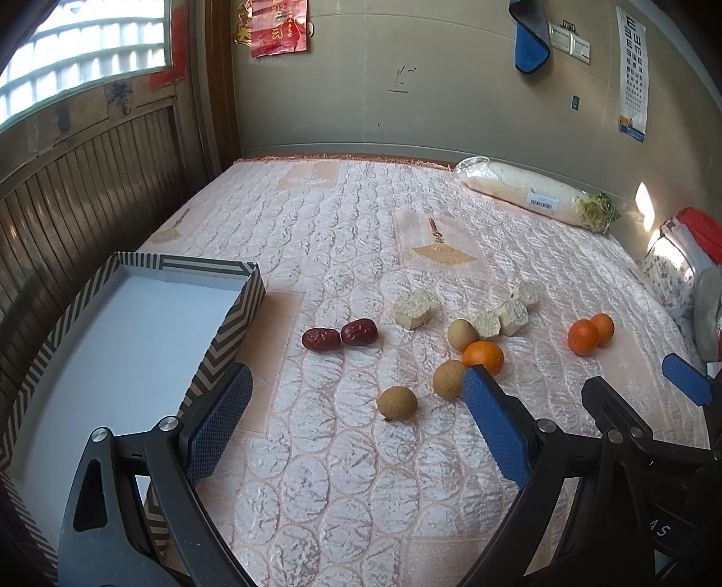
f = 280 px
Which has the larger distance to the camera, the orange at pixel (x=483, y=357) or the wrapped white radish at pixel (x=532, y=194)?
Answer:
the wrapped white radish
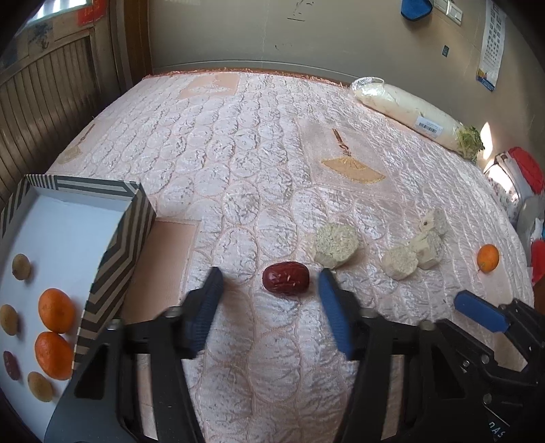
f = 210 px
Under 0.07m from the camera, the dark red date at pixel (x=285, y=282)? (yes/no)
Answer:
no
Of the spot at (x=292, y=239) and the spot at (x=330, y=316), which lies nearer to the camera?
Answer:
the spot at (x=330, y=316)
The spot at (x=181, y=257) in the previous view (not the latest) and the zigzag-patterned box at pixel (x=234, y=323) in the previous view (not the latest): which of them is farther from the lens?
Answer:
the spot at (x=181, y=257) in the previous view (not the latest)
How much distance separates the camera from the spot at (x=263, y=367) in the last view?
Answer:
0.098m
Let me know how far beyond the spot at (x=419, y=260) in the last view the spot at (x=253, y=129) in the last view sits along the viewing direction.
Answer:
0.089m
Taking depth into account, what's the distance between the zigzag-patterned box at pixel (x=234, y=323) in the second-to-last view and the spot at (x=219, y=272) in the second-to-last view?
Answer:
0.073m
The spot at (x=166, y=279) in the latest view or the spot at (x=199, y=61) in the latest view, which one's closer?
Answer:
the spot at (x=166, y=279) in the latest view
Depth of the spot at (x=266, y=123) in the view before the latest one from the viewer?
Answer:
0.663m
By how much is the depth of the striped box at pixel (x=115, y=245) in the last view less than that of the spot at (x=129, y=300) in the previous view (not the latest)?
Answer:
0.141m
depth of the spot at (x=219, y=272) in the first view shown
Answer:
0.242m
